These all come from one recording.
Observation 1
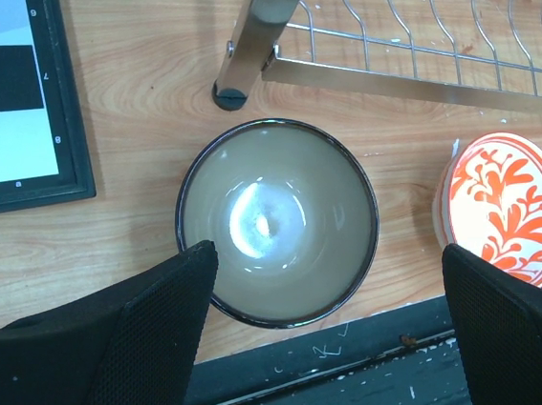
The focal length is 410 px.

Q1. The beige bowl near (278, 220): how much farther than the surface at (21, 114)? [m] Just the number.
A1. 0.039

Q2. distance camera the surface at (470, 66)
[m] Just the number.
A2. 0.346

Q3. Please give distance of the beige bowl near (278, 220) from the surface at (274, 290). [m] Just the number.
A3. 0.048

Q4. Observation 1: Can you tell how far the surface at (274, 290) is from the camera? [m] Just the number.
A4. 0.246

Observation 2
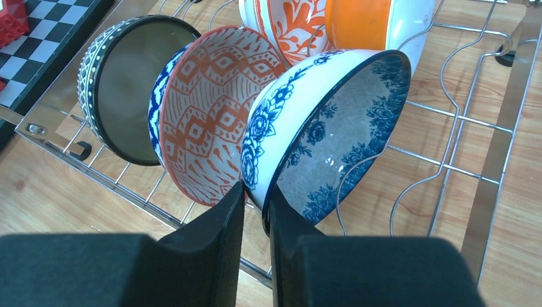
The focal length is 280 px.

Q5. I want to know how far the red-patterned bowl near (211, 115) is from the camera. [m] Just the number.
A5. 0.216

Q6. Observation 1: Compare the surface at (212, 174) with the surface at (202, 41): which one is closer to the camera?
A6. surface at (212, 174)

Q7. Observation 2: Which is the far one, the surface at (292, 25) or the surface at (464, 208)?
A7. surface at (292, 25)

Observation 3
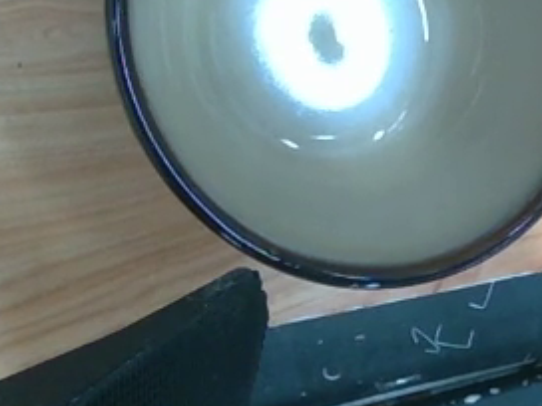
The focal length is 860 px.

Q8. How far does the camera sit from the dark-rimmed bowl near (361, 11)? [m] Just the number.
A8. 0.229

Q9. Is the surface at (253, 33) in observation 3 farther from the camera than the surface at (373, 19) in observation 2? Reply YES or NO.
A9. YES

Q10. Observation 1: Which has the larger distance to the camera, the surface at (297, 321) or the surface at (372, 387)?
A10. surface at (372, 387)

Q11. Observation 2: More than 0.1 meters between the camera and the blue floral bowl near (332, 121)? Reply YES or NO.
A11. YES

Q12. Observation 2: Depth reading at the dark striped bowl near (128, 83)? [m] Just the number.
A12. 0.205

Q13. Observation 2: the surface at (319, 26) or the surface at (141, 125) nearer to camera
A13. surface at (141, 125)

